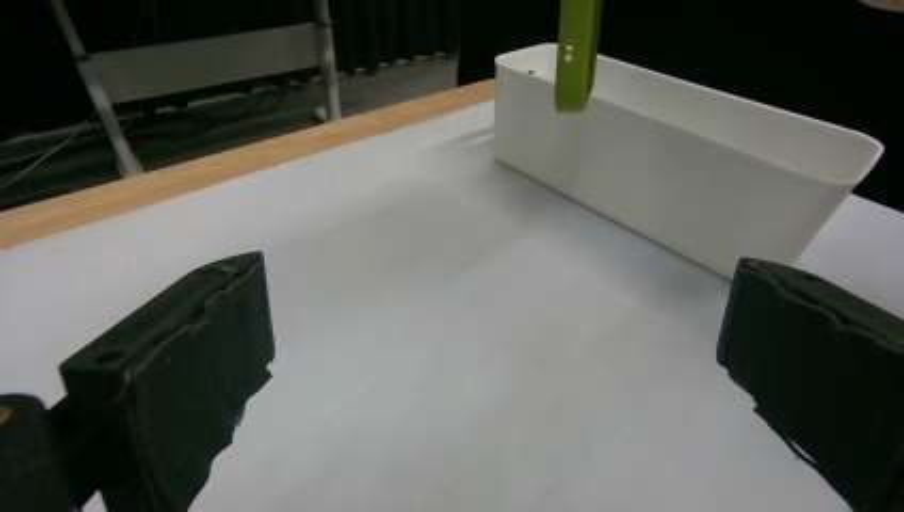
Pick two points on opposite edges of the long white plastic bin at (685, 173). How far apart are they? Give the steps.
True span ≈ 27.5 cm
Opposite edges: (497, 55), (826, 221)
Span in the image = √((826 - 497)² + (221 - 55)²) = 369 px
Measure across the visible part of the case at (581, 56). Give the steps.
True span ≈ 1.7 cm
Opposite edges: (556, 55), (595, 57)
Span in the image = √((595 - 556)² + (57 - 55)²) = 39 px
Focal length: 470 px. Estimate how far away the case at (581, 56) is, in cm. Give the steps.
Distance from the camera = focal length × true span / span in the image = 470 × 1.7 / 39 = 20.5 cm
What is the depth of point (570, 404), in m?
0.251
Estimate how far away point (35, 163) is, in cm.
156.1
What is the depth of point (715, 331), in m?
0.296
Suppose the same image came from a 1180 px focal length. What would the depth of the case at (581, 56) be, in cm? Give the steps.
Distance from the camera = focal length × true span / span in the image = 1180 × 1.7 / 39 = 51.4 cm
